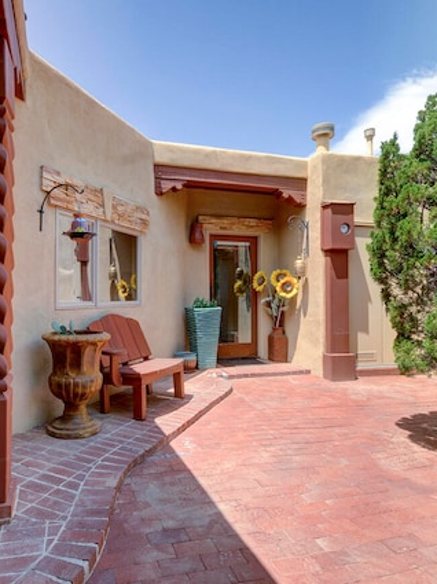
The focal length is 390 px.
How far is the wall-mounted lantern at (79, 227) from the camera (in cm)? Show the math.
Endpoints: (71, 221), (95, 236)
Real size ≈ 24.1 cm
Apparent size = √((95 - 71)² + (236 - 221)²) = 28 px
Distance from the camera = focal length × real size / apparent size = 390 × 24.1 / 28 = 335.7 cm
